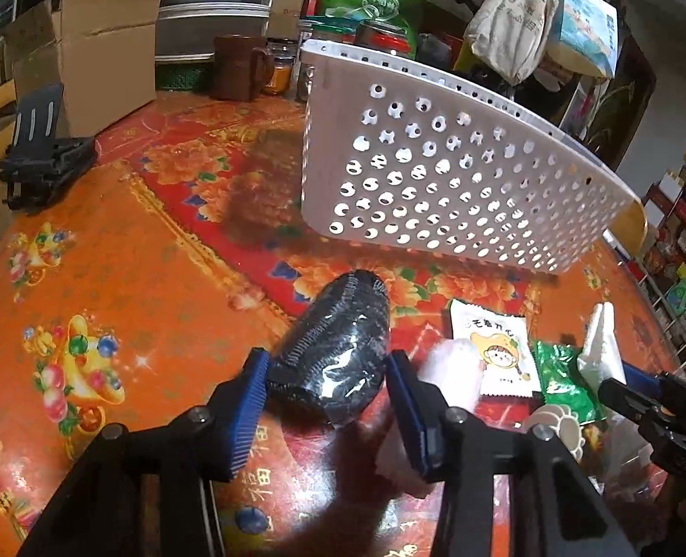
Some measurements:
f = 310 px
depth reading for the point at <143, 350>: 5.0 inches
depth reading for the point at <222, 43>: 12.9 inches
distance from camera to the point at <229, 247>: 7.4 inches
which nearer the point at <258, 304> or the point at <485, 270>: the point at <258, 304>
